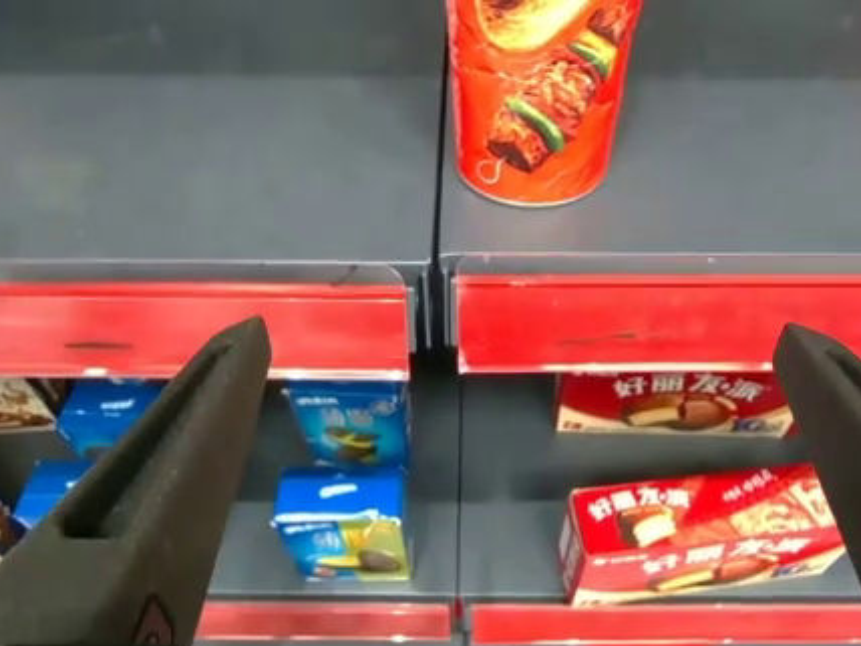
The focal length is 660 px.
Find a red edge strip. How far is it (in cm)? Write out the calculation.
Position in the image: (121, 329)
Edge pixels: (125, 281), (125, 376)
Size in the image = 376 − 281 = 95 px
Real size ≈ 3.8 cm
Distance = focal length × real size ÷ size in the image = 660 × 3.8 ÷ 95 = 26.4 cm
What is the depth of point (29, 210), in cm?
27.0
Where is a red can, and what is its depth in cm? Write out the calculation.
Position in the image: (540, 101)
Edge pixels: (455, 102), (620, 102)
Size in the image = 620 − 455 = 165 px
Real size ≈ 6.0 cm
Distance = focal length × real size ÷ size in the image = 660 × 6.0 ÷ 165 = 24.0 cm
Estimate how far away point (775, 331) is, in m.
0.250
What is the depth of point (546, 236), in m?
0.252
